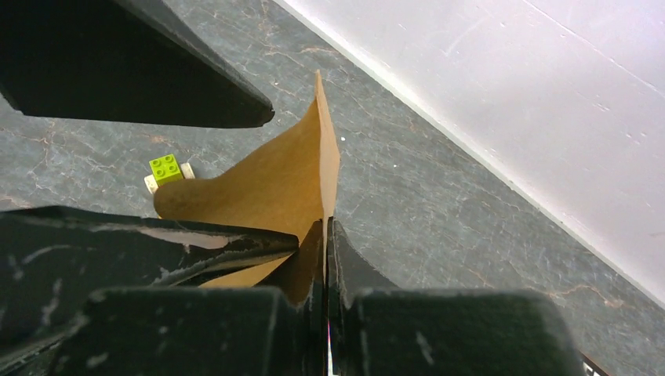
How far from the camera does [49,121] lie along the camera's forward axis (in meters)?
0.49

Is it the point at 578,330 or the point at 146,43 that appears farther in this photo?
the point at 578,330

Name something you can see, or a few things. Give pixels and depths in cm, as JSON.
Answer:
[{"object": "coffee filter", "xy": [274, 184], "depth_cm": 13.4}]

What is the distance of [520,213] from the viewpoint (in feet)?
1.88

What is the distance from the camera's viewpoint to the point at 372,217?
521 mm

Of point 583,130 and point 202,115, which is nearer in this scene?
point 202,115

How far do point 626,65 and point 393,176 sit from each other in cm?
32.3

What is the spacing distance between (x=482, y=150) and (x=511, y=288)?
241 mm

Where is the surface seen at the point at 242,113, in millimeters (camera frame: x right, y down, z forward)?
(-32, -27, 122)

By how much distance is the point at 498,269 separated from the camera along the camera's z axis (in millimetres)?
520

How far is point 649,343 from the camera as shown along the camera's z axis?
511 millimetres

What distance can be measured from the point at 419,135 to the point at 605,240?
1.154 ft

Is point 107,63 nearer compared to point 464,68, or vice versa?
point 107,63

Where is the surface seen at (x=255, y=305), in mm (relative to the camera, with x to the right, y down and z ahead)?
(-7, 11, 33)

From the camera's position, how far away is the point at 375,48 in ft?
2.08

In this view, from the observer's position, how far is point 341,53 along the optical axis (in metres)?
0.66

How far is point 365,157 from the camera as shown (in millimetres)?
566

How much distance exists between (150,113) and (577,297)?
0.64 meters
